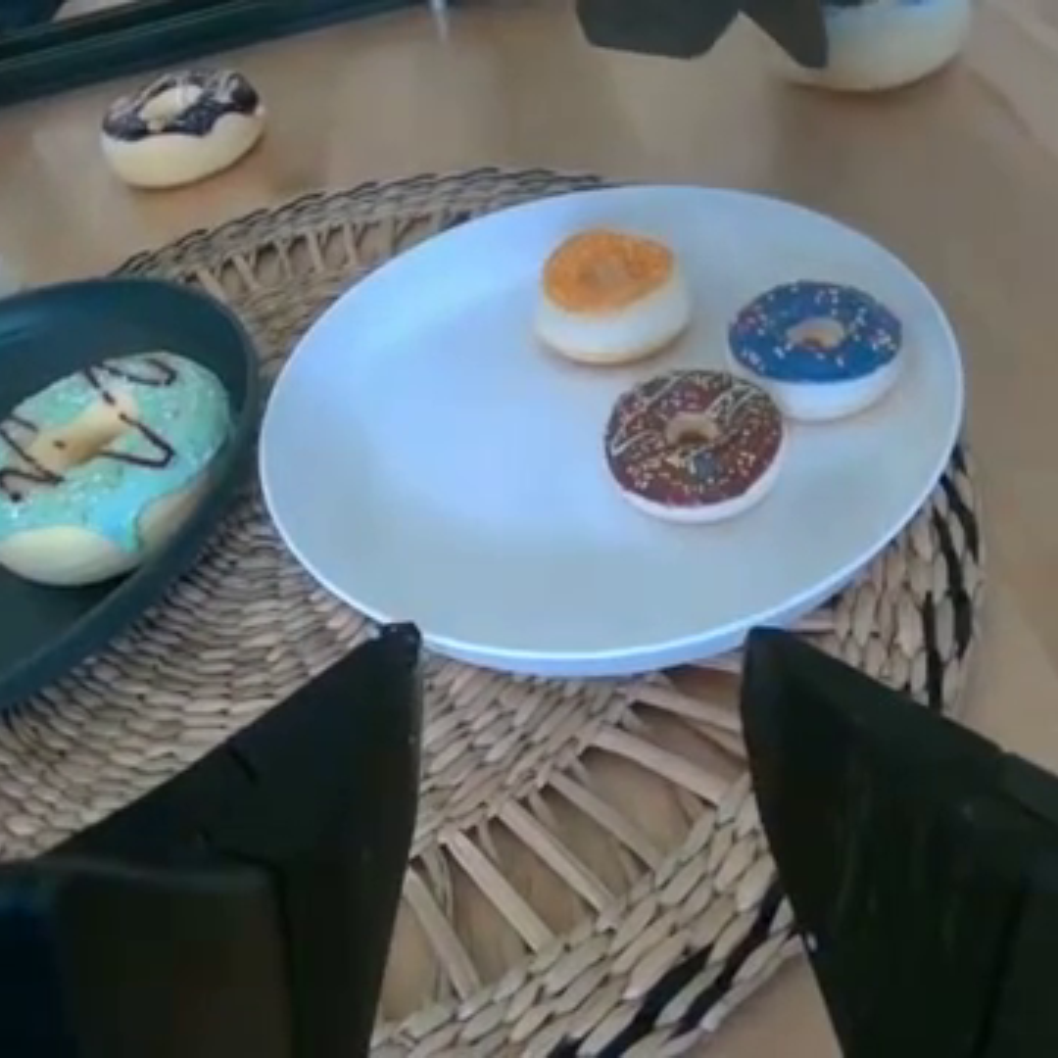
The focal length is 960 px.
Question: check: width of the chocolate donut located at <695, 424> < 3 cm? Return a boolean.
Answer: False

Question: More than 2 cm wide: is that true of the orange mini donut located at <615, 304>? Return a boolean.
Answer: True

